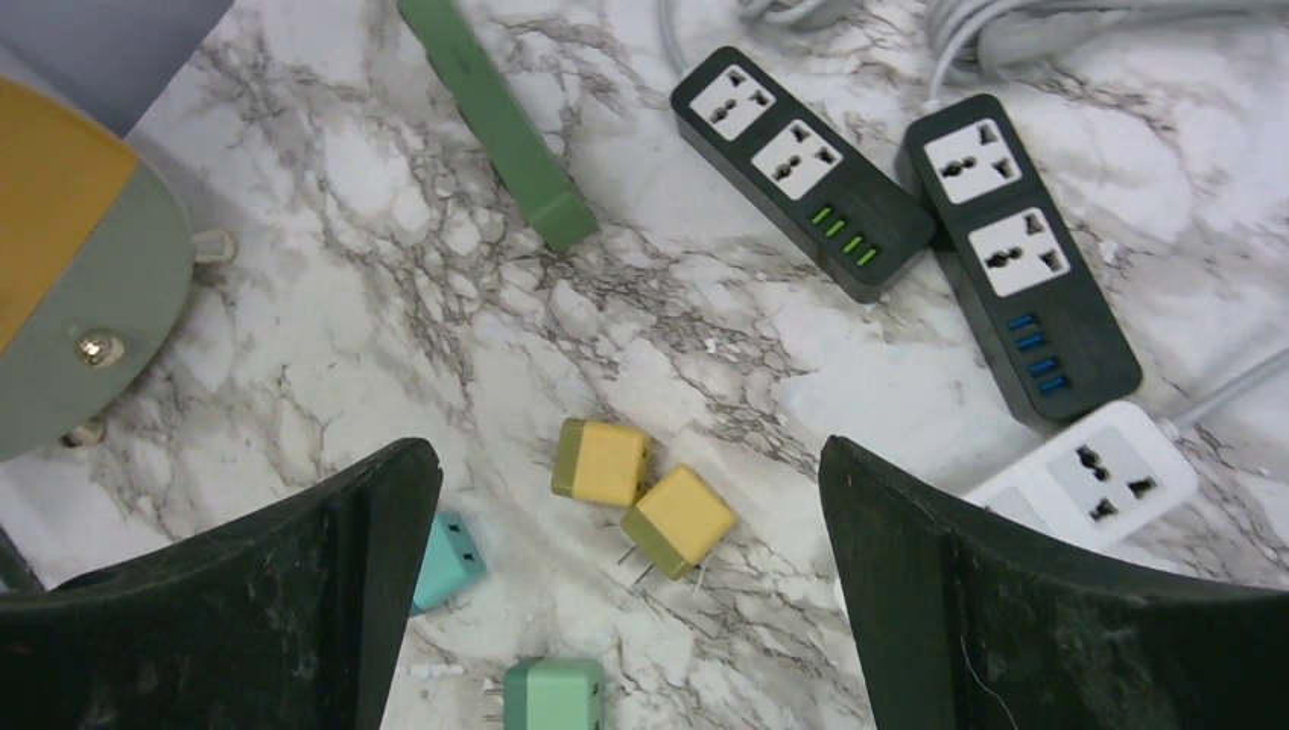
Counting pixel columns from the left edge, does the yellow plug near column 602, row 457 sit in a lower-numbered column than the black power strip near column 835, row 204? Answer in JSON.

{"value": "yes"}

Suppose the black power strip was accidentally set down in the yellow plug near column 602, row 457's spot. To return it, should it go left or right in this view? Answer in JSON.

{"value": "right"}

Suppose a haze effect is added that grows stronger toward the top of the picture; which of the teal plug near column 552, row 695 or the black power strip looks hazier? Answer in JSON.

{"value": "the black power strip"}

